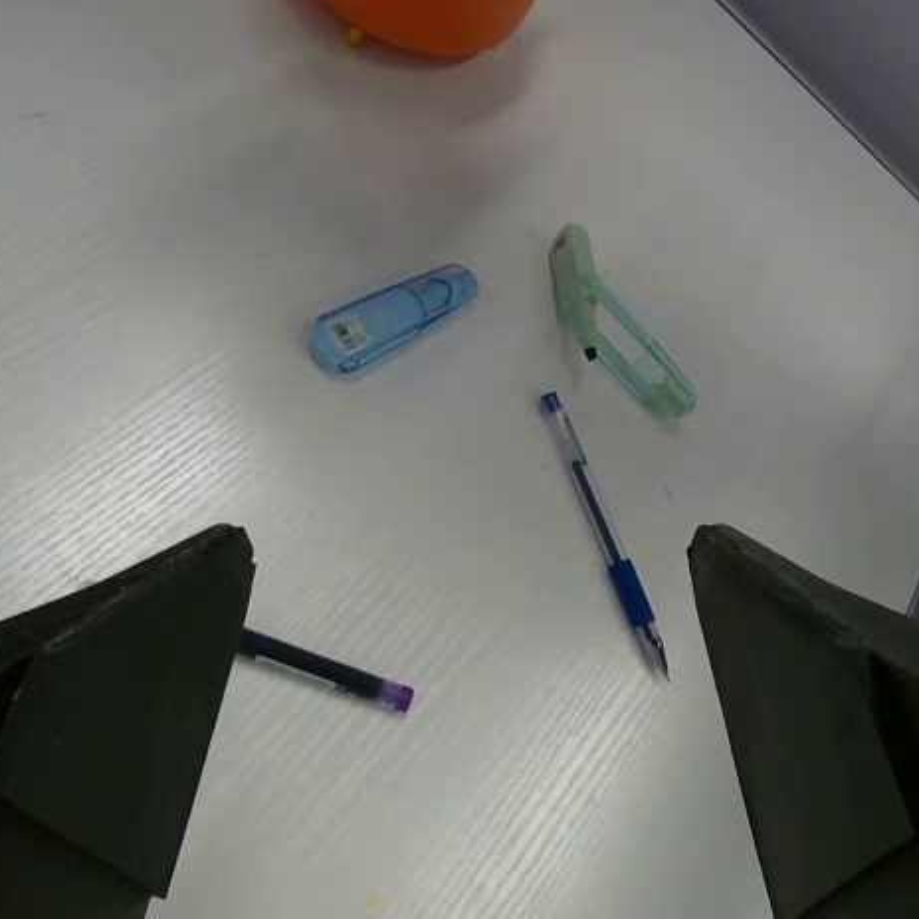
<question>What is the projected distance from the fingertips to the blue pen @ column 618, row 563 along the approach direction, in cm?</question>
<answer>approximately 9.6 centimetres</answer>
<question>What is the projected distance from the fingertips to the slim pen @ column 349, row 680 along the approach direction, in cm?</question>
<answer>approximately 3.1 centimetres</answer>
<question>What lateral correction lines the TCP up with the slim pen @ column 349, row 680, in cm?</question>
<answer>4.8 centimetres left</answer>
<question>Determine if the blue pen @ column 618, row 563 is positioned left of the end effector. Write 1 for yes and 0 for no.</question>
<answer>0</answer>
